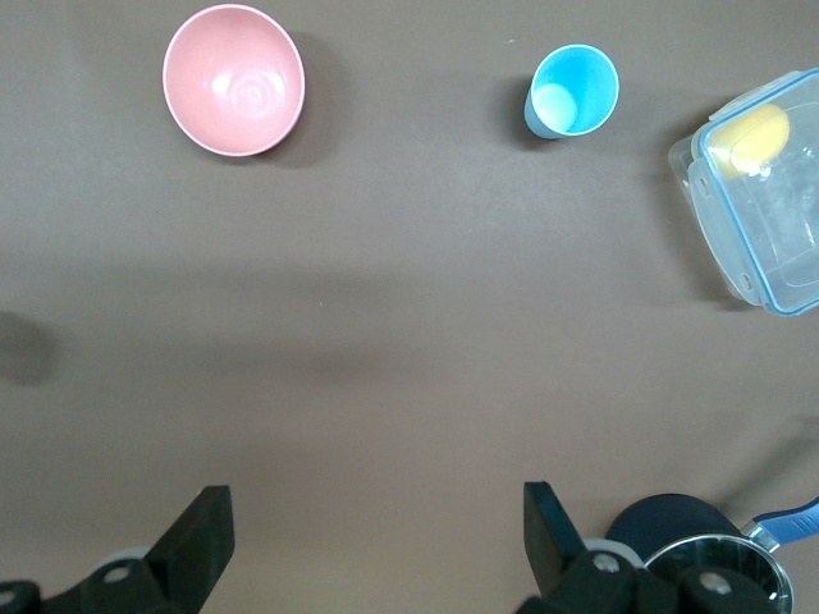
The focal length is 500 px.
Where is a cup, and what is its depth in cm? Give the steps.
Position in the image: (576, 83)
Endpoints: (572, 45), (572, 136)
Size in the image = 136 - 45 = 91 px
Physical size ≈ 8.9 cm
Distance from the camera = focal length * physical size / size in the image = 500 * 8.9 / 91 = 48.9 cm
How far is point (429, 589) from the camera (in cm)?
60.7
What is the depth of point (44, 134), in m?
0.52
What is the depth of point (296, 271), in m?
0.54
